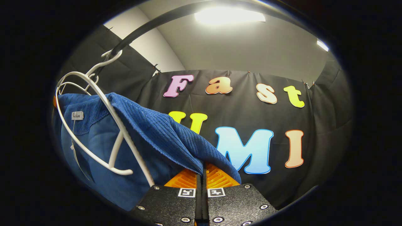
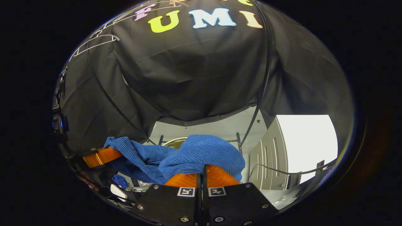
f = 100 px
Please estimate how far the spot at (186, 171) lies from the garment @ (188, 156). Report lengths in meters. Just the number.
0.021
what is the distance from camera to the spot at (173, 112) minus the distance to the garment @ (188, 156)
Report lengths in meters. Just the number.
1.221
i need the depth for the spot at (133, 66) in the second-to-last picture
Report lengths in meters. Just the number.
0.884
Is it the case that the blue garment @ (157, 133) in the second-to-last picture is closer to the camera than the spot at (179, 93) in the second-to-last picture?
Yes
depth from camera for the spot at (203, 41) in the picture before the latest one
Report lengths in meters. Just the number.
1.435
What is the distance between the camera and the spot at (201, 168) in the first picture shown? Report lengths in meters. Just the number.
0.106
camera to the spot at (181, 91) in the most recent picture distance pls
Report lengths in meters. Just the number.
1.076
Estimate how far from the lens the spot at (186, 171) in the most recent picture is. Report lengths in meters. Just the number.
0.099
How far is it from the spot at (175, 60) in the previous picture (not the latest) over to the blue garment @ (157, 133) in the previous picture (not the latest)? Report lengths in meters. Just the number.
2.327
